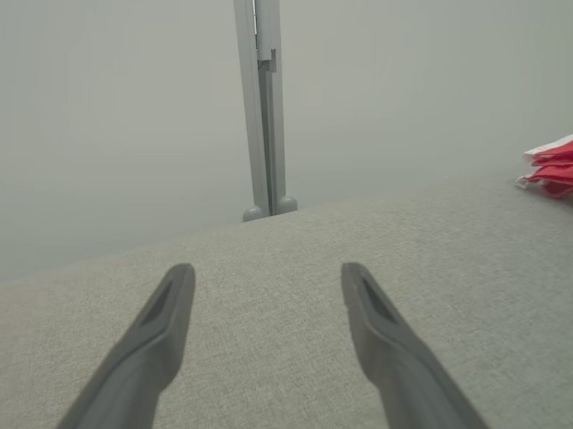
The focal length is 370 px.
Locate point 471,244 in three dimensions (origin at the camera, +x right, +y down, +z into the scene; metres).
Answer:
(0.144, 0.024, 0.296)

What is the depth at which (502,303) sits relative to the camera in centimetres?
23.0

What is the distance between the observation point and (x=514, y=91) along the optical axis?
0.875 m

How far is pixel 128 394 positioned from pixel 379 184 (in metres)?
0.811

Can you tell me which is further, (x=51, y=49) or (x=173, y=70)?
(x=173, y=70)

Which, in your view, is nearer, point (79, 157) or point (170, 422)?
point (170, 422)

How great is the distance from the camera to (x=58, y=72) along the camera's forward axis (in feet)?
1.657

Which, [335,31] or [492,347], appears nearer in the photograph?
[492,347]

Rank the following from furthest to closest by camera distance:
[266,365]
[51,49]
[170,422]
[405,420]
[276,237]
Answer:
1. [51,49]
2. [276,237]
3. [266,365]
4. [170,422]
5. [405,420]

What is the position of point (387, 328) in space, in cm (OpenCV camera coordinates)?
(2.1, 2.3, 7.7)

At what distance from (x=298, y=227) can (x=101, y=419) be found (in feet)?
0.975

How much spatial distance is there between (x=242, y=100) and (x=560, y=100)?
0.822m

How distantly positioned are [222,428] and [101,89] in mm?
519

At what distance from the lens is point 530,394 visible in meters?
0.174

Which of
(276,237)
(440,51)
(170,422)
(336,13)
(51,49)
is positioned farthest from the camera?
(440,51)

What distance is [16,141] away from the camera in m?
0.515

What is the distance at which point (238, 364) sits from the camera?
0.199m

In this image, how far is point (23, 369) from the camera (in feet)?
0.675

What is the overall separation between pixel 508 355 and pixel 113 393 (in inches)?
7.85

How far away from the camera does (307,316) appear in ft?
0.751

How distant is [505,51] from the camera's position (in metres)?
0.813

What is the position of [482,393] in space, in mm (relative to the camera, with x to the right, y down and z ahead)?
(92, 84, 176)

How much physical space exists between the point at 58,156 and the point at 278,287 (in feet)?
1.504
